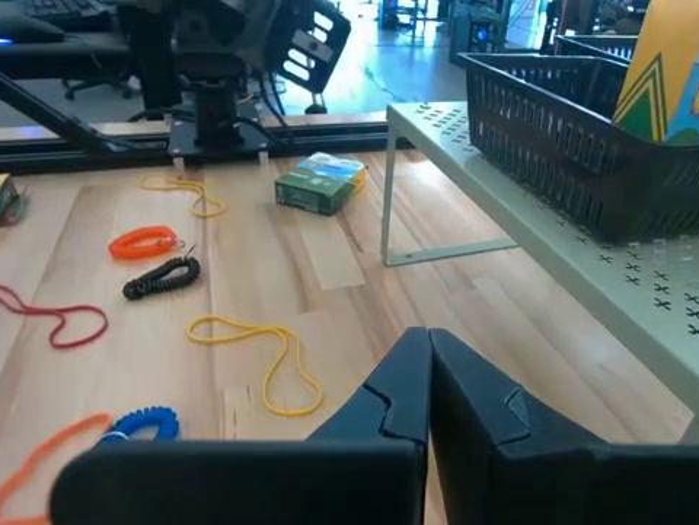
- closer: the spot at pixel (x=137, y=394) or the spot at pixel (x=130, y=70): spot at pixel (x=137, y=394)
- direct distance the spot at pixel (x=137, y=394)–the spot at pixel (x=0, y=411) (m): 0.080
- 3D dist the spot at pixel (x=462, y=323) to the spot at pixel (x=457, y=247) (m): 0.120
